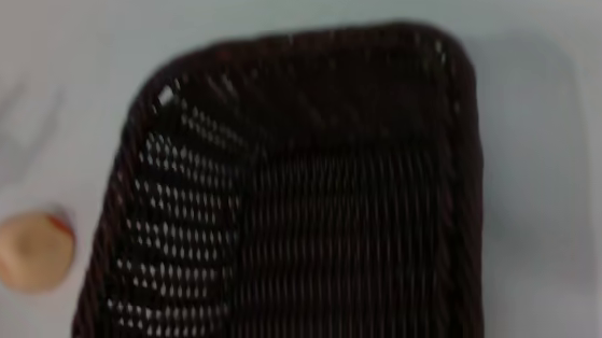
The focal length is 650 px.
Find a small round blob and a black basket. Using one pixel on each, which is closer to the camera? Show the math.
Small round blob: at (32, 250), depth ≈ 46.4 cm
Black basket: at (324, 188), depth ≈ 40.0 cm
Compare the depths: 40.0 < 46.4
Closer to the camera: black basket
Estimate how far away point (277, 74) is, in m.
0.37
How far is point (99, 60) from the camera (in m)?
0.57
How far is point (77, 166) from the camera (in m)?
0.53
